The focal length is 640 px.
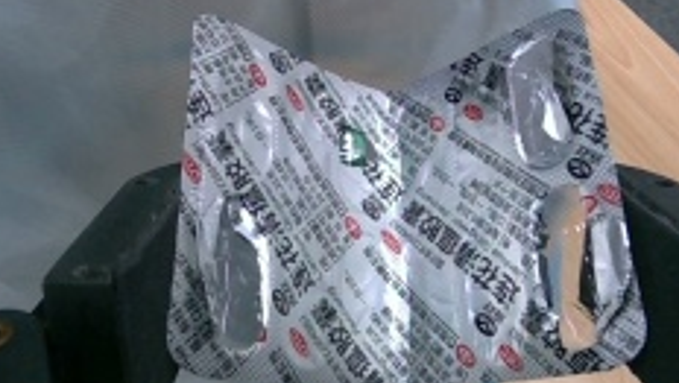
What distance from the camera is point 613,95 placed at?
492 mm

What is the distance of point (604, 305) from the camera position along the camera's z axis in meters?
0.08

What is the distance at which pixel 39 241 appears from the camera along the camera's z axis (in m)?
0.29

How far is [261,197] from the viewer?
0.288 ft

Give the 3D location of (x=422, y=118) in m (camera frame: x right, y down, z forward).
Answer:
(0.013, -0.011, 0.098)

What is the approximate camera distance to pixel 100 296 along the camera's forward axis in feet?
0.23

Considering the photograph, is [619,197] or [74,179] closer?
[619,197]

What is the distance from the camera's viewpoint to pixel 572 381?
39.9cm

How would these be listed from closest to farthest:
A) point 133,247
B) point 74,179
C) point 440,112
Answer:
point 133,247 → point 440,112 → point 74,179

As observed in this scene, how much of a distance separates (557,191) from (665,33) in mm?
1407

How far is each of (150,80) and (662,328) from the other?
0.30 m

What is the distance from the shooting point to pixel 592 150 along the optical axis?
0.09m

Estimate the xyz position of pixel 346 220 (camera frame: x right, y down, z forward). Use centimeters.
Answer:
(0.1, 0.4, 9.2)

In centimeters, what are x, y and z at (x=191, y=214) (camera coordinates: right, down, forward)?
(-2.0, 0.3, 8.5)

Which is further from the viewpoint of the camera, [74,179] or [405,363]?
[74,179]

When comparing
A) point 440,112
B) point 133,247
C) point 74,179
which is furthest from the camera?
point 74,179

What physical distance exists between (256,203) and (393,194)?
21 millimetres

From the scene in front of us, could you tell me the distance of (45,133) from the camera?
11.54 inches

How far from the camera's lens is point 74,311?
0.227 ft

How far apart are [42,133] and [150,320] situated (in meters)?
0.24

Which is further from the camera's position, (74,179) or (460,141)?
(74,179)

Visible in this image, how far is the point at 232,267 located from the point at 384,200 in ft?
0.08

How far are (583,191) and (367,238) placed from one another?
0.03m
